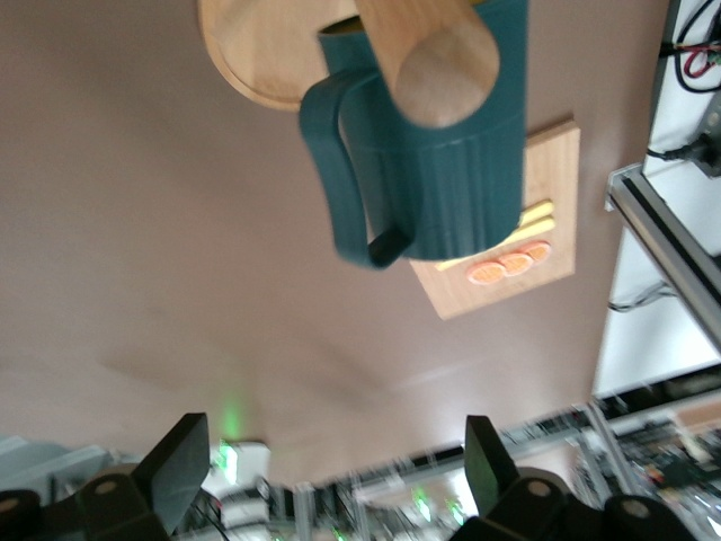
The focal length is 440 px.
Of the teal cup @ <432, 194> and the handle @ <434, 47>, the fingers are closer to the teal cup.
